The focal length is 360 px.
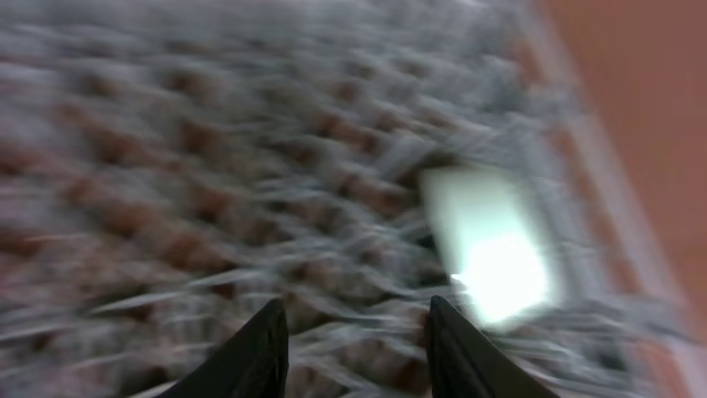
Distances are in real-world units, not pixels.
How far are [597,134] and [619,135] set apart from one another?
20 mm

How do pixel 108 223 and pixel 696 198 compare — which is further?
pixel 696 198

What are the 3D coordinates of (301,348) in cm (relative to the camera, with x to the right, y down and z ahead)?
(-3.4, 10.5, 24.7)

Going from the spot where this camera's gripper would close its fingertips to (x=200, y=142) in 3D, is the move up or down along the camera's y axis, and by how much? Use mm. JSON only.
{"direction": "up", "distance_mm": 77}

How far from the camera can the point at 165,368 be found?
0.730 feet

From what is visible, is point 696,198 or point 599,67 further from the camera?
point 599,67

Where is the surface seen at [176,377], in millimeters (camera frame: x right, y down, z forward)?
(-109, 113, 223)

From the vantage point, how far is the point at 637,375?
0.323 metres

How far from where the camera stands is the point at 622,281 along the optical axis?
1.164 ft

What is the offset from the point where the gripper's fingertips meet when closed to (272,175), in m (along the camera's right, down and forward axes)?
(-0.060, -0.052, 0.184)

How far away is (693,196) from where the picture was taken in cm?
34.2

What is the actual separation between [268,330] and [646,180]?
0.444 m

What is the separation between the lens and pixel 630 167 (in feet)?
1.255

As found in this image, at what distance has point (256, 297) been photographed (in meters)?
0.251

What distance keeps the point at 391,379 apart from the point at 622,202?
0.315 m

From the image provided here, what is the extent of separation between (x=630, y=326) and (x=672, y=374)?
0.178ft

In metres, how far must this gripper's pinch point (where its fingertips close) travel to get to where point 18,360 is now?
0.226

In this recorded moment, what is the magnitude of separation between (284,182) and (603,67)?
1.220 ft

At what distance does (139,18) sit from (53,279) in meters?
0.207

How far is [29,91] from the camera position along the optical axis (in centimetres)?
24.8

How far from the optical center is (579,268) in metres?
0.348

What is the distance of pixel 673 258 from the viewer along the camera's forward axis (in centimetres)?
36.0

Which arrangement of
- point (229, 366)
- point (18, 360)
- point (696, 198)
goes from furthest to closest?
point (696, 198), point (18, 360), point (229, 366)

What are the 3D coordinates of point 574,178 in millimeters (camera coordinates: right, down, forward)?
(241, -20, 382)

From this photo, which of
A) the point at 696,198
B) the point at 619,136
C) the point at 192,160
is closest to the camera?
the point at 192,160

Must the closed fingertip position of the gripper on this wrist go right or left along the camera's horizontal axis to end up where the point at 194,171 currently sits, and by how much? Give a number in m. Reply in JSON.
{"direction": "left", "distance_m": 0.116}

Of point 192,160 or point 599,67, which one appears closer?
point 192,160
